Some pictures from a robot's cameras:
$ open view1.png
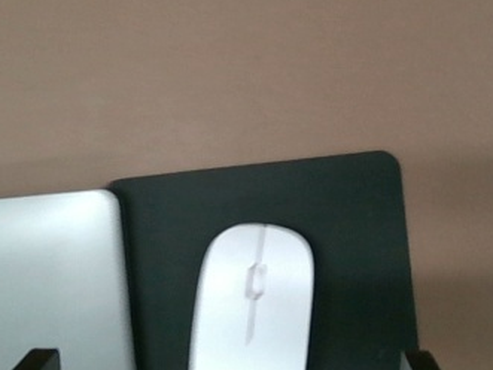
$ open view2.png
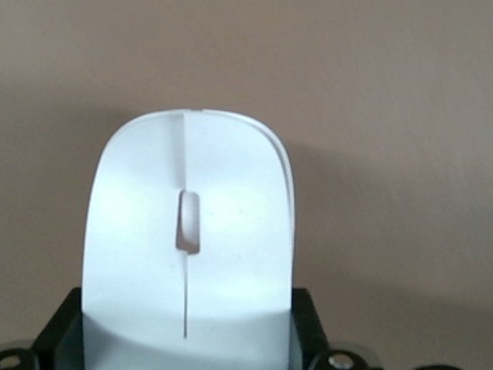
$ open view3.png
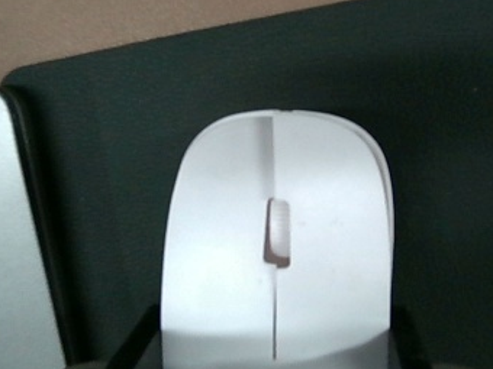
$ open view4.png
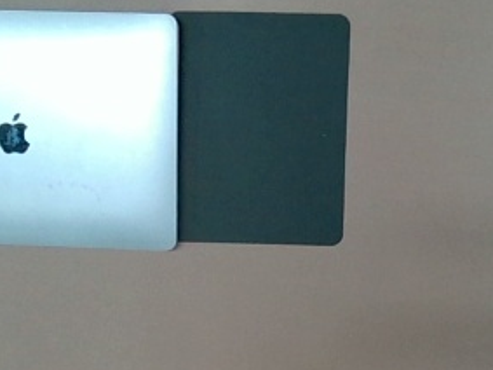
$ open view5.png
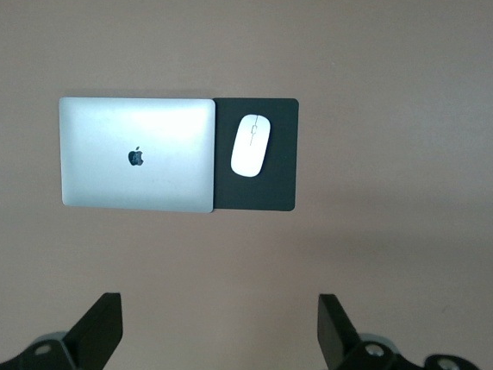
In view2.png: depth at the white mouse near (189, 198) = 13.1 cm
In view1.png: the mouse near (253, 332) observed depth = 30.3 cm
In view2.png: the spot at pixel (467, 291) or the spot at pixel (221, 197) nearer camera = the spot at pixel (221, 197)
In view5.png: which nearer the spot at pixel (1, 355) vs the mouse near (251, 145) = the mouse near (251, 145)
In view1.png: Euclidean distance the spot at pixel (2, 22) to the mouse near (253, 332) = 22.0 cm
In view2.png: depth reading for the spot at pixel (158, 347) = 13.4 cm
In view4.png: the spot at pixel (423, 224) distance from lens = 61.7 cm
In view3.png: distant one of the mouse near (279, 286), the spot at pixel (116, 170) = the spot at pixel (116, 170)
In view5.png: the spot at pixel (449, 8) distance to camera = 57.6 cm
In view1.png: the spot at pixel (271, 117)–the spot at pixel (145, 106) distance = 6.9 cm
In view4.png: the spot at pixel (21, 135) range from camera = 63.6 cm
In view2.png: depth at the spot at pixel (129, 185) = 13.1 cm
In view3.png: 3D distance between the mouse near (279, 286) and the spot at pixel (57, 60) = 10.0 cm
